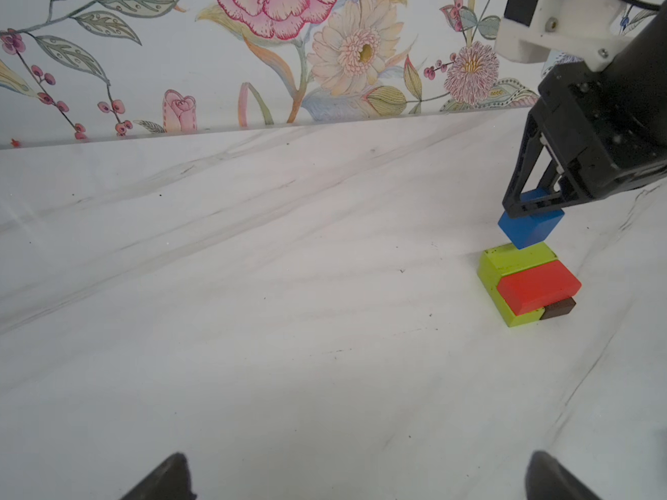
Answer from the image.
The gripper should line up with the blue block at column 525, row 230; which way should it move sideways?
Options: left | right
right

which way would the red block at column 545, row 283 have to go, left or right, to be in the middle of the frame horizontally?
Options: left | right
left

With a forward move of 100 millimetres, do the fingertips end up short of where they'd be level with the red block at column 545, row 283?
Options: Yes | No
Yes

